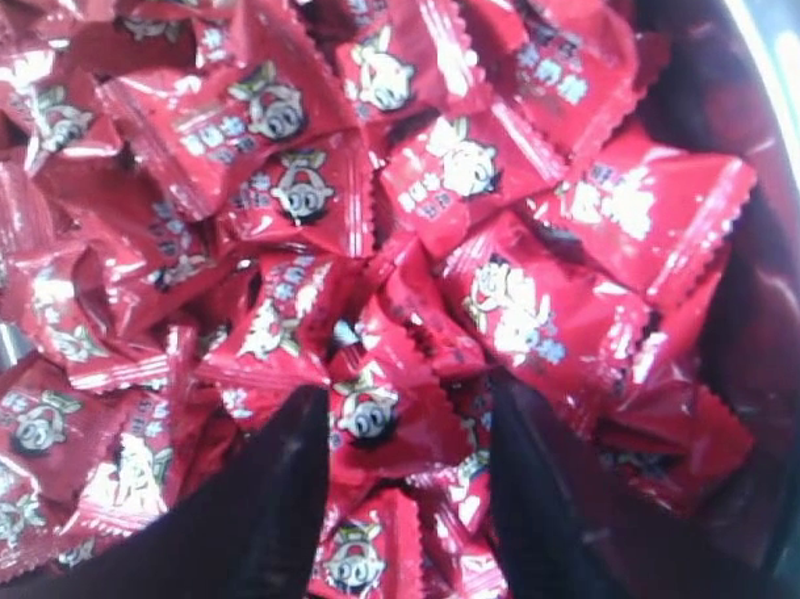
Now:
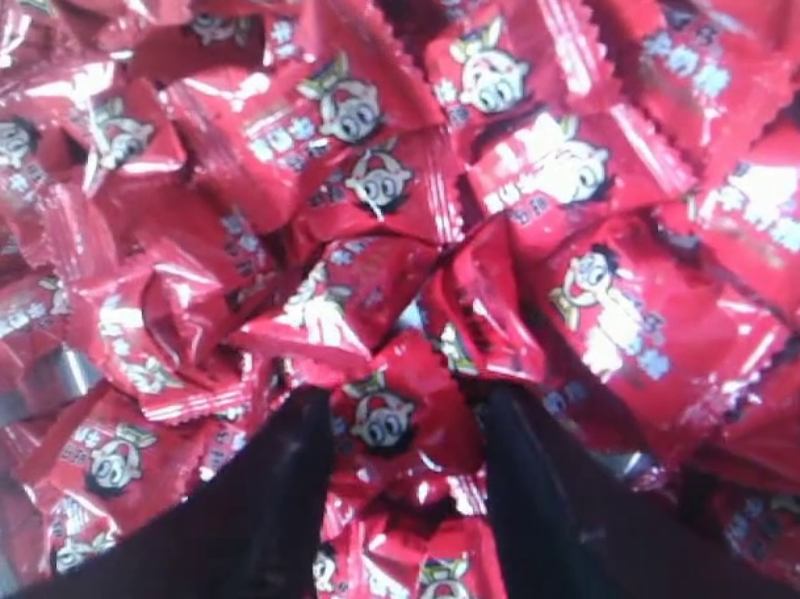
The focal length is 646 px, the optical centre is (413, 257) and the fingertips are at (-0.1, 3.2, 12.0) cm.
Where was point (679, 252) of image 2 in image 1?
[556, 247]
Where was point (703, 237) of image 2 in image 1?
[572, 230]
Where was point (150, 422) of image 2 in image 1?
[76, 390]
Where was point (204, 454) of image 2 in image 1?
[125, 421]
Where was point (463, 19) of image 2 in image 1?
[366, 27]
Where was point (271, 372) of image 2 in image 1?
[193, 346]
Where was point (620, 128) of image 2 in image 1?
[504, 127]
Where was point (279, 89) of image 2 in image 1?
[210, 91]
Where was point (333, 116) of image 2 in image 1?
[260, 116]
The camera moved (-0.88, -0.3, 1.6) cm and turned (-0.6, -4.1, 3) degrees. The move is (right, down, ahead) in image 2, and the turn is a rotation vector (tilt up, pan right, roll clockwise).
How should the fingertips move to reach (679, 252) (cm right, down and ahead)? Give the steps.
In image 1: (556, 247)
Lens distortion: small
Without the rotation = (556, 247) rotated by (0.6, 4.1, -3) degrees = (604, 231)
Shift in x = 604 - 679 = -75 px
Pixels from centre = 604 - 413 = 191 px
Depth = (focal length × move right - pixels from centre × move ahead) / shift = (646 × (-0.88) - 191 × 1.6) / (-75) = (-568.48 - 305.6) / (-75) = -874.08 / (-75) = 11.7 cm
Right of the camera = (x - centre x) × depth / focal length = (679 - 413) × 11.7 / 646 = 4.8 cm
Down from the camera = (y - centre y) × depth / focal length = (252 - 257) × 11.7 / 646 = -0.1 cm
From the fingertips = (right, down, depth) - fingertips = (4.8, -0.1, 11.7) - (-0.1, 3.2, 12.0) = (4.9, -3.3, -0.3) cm
Between the fingers? no
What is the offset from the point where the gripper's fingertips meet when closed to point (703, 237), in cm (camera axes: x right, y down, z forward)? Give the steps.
In image 1: (572, 230)
Lens distortion: small
Without the rotation = (572, 230) rotated by (0.6, 4.1, -3) degrees = (620, 213)
Shift in x = 620 - 703 = -83 px
Pixels from centre = 620 - 413 = 207 px
Depth = (focal length × move right - pixels from centre × move ahead) / shift = (646 × (-0.88) - 207 × 1.6) / (-83) = (-568.48 - 331.2) / (-83) = -899.68 / (-83) = 10.8 cm
Right of the camera = (x - centre x) × depth / focal length = (703 - 413) × 10.8 / 646 = 4.8 cm
Down from the camera = (y - centre y) × depth / focal length = (237 - 257) × 10.8 / 646 = -0.3 cm
From the fingertips = (right, down, depth) - fingertips = (4.8, -0.3, 10.8) - (-0.1, 3.2, 12.0) = (4.9, -3.5, -1.2) cm
Between the fingers? no
